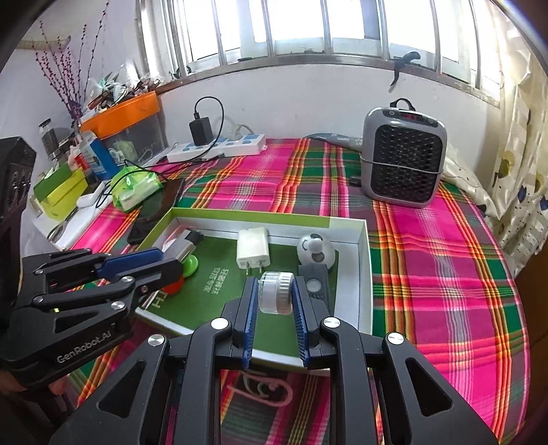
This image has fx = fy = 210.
### Point to a white charger plug. Write skip for anything that's not in the picture.
(253, 246)

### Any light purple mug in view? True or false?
False

### Does the photo show a grey heater? True or false?
True

